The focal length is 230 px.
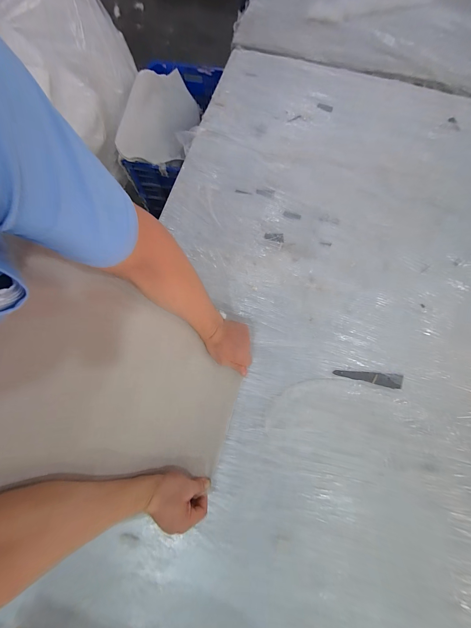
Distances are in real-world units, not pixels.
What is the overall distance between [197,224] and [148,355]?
38.9 cm

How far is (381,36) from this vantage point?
78.0 centimetres

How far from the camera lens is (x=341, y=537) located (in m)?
0.46

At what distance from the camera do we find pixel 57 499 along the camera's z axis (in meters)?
0.30

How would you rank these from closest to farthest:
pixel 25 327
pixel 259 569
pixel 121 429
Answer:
pixel 25 327
pixel 121 429
pixel 259 569

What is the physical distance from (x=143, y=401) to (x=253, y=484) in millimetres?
292

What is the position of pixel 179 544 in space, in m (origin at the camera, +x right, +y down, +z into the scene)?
(-0.112, 0.462, 0.467)

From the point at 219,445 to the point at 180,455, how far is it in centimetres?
8.0

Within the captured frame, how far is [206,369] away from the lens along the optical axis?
1.612ft

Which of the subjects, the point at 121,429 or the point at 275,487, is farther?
the point at 275,487

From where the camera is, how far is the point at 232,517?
0.48 meters

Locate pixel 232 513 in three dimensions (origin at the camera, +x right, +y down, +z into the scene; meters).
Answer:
(-0.006, 0.409, 0.477)

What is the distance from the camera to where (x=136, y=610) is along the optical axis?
0.43 meters

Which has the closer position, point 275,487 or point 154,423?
point 154,423

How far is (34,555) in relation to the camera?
265mm

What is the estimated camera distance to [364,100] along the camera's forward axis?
72.4cm

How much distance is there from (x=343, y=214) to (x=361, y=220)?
51 millimetres

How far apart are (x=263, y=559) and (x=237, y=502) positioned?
0.11m

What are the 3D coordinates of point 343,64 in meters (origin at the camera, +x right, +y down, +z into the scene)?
(0.358, -0.829, 0.775)

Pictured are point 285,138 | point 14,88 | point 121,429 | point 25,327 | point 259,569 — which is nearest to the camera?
point 14,88

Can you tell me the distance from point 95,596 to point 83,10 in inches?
76.83

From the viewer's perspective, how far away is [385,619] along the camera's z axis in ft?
1.42

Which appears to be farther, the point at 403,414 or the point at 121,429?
the point at 403,414
